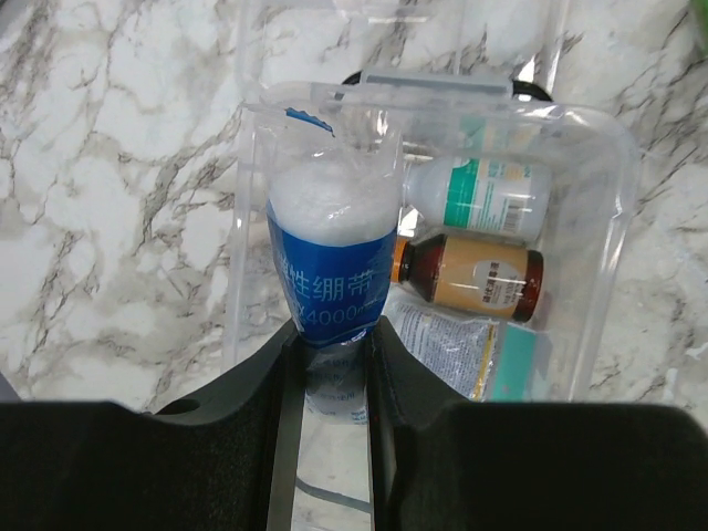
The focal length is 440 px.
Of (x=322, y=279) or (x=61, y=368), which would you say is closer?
(x=322, y=279)

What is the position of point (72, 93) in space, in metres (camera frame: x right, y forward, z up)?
(-0.237, 0.356, 0.148)

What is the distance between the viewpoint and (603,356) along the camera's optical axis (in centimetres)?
28.5

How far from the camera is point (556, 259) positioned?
0.28 meters

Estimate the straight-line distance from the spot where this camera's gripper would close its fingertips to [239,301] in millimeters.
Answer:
213

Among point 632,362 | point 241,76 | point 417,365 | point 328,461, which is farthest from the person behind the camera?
point 328,461

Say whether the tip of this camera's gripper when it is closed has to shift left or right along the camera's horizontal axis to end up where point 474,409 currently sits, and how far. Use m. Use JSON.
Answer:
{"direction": "right", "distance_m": 0.017}

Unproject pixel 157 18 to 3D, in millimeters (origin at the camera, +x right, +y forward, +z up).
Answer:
(-154, 329, 194)

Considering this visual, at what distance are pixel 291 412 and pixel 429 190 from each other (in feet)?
0.59

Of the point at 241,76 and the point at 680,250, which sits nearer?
the point at 680,250

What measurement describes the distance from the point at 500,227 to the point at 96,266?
33.3cm

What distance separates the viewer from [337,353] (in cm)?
12.6

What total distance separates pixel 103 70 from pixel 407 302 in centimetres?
30.7

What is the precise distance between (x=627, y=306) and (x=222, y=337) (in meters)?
0.29

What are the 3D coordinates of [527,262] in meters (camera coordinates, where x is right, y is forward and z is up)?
(0.098, 0.250, 0.005)

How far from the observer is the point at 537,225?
24.5cm

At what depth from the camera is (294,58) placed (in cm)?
30.8

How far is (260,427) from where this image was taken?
0.245 ft

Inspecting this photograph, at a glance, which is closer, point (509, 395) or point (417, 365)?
point (417, 365)

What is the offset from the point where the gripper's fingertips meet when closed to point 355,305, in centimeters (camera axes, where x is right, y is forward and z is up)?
(0.7, -3.3, 0.9)

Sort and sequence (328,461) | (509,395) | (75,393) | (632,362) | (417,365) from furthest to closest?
(75,393) > (328,461) > (632,362) > (509,395) > (417,365)

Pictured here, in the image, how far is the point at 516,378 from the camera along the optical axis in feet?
0.82

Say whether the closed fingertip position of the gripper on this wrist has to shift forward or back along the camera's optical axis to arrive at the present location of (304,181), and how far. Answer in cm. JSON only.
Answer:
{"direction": "back", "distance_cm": 4.8}

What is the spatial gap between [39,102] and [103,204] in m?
0.10

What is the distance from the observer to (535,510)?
0.096 ft

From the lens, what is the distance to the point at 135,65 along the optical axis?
0.34 m

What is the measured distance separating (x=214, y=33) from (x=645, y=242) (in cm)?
33.3
